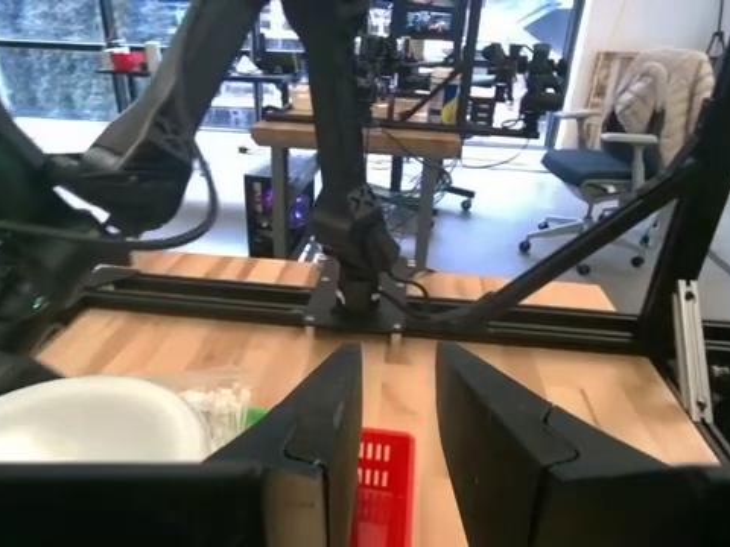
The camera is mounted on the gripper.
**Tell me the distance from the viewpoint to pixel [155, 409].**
19 centimeters

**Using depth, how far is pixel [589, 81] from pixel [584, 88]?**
6 centimeters

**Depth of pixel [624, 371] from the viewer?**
57 centimeters

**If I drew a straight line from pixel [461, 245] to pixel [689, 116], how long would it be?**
127 centimeters

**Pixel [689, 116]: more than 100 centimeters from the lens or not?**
Yes

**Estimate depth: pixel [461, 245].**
293 centimeters

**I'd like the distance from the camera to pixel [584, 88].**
388 centimeters

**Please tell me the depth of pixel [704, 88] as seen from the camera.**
226 centimeters

